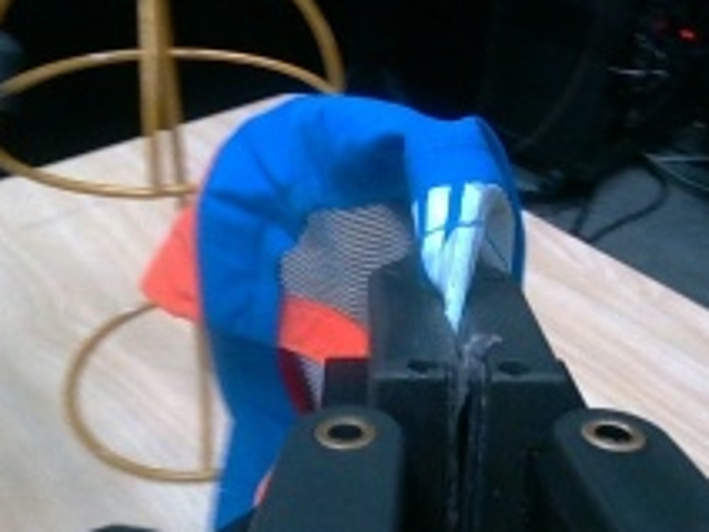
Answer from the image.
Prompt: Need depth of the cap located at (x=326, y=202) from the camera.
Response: Around 15.0 cm.

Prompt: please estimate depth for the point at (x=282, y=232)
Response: Around 15.2 cm.

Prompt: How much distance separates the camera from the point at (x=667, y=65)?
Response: Around 185.5 cm.

